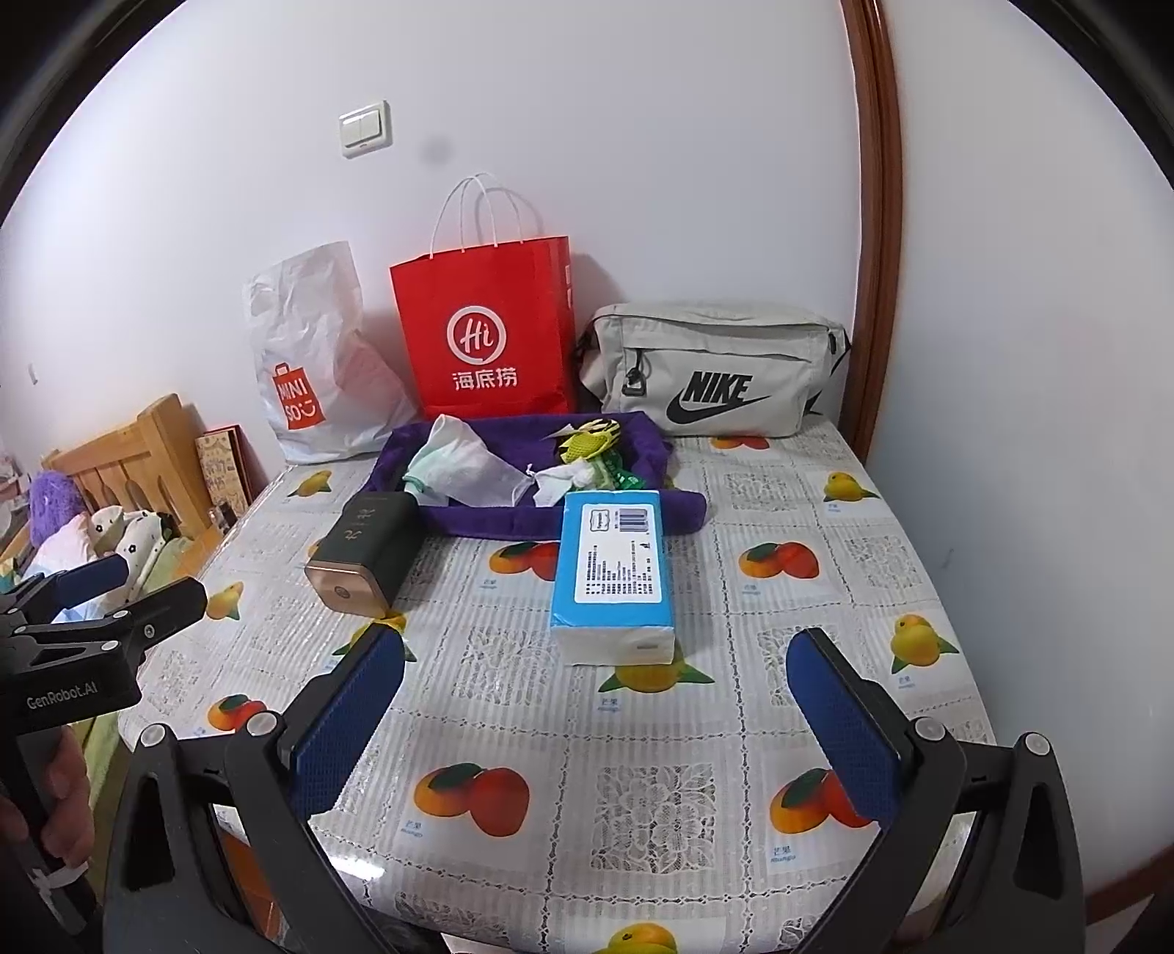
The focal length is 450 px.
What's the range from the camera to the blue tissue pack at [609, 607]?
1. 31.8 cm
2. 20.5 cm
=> 1
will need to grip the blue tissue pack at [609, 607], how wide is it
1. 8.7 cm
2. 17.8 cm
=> 1
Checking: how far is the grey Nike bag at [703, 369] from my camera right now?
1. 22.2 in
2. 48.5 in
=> 1
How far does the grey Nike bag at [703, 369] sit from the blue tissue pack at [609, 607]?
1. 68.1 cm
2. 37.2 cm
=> 2
